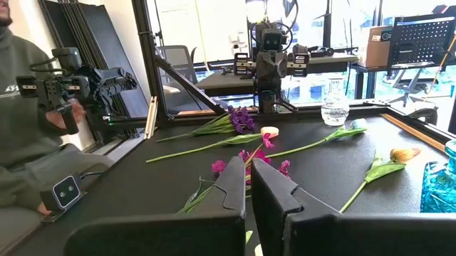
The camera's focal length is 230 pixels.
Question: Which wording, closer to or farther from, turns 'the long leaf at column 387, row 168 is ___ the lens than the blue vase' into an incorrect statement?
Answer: closer to

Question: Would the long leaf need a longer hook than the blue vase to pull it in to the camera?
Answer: yes

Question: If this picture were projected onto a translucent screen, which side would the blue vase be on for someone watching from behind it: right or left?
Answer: left

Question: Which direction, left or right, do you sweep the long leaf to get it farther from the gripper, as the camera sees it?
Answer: right

